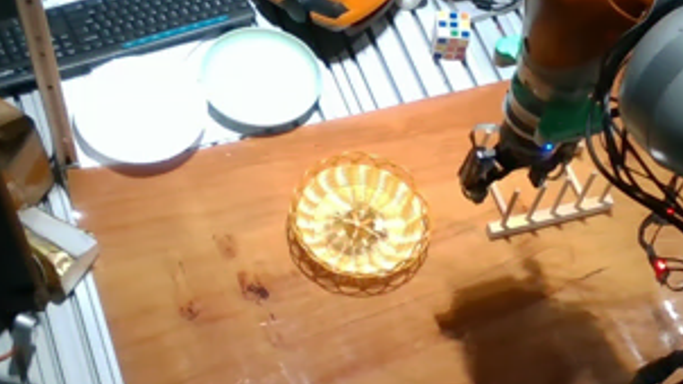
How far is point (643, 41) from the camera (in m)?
0.886
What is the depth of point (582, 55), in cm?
102.2
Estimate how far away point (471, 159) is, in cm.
125.2
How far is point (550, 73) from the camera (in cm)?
106.9
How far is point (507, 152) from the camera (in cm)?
123.5
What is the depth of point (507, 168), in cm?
125.8
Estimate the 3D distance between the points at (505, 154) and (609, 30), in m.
0.273
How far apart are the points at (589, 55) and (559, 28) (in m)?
0.047
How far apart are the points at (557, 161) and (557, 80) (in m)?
0.244
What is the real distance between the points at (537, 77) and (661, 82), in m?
0.249
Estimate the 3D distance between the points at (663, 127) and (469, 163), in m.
0.422
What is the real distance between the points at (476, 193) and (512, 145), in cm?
10.7
